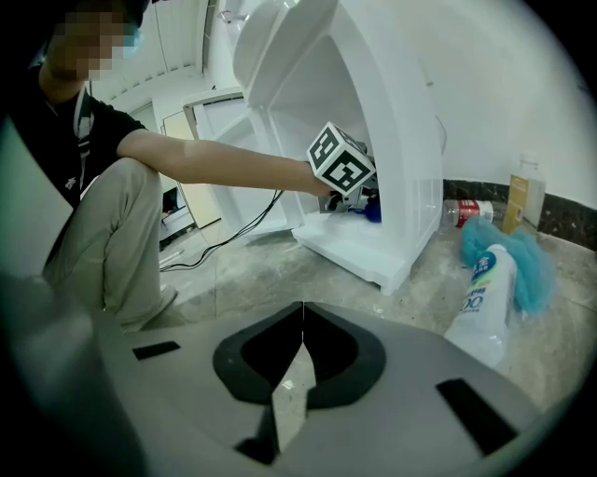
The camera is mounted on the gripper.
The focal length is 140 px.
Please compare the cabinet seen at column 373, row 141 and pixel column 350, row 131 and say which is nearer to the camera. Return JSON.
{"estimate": "cabinet seen at column 373, row 141"}
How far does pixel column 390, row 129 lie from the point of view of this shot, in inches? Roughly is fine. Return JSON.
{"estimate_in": 4}
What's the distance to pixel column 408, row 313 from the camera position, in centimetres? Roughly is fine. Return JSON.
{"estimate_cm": 15}
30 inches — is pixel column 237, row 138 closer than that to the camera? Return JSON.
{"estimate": true}
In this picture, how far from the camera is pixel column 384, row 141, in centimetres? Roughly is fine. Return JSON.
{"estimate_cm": 12}
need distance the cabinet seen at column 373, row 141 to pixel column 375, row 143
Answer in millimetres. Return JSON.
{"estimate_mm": 4}
